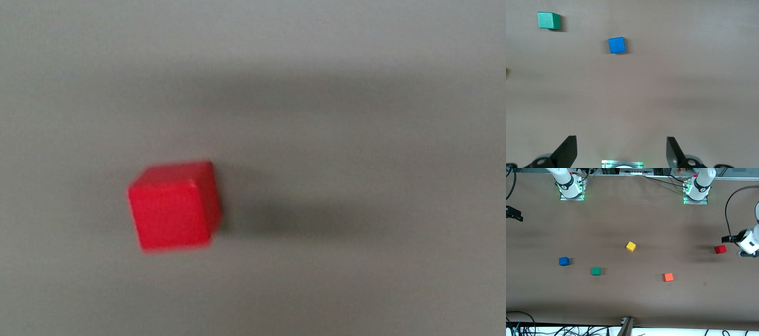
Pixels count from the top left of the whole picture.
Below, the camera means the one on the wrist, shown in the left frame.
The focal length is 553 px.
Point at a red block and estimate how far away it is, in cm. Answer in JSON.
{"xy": [175, 206], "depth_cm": 36.3}
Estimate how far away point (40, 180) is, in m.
0.415
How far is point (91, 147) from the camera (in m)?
0.405
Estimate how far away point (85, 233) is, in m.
0.429
